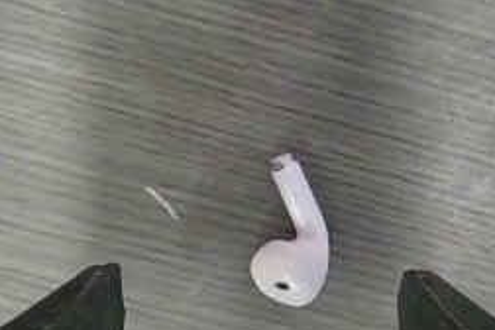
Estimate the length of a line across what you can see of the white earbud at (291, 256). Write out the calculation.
Actual size ≈ 2.7 cm
Edge pixels: (282, 303), (306, 182)
Apparent size = √((306 - 282)² + (303 - 182)²) = 123 px
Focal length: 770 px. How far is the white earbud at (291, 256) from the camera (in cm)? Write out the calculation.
Distance from the camera = focal length · actual size / apparent size = 770 · 2.7 / 123 = 16.9 cm
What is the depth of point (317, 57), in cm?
15.9
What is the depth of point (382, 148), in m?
0.165
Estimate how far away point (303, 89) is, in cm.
16.1
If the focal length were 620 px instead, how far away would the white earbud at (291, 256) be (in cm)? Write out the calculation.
Distance from the camera = focal length · actual size / apparent size = 620 · 2.7 / 123 = 13.6 cm
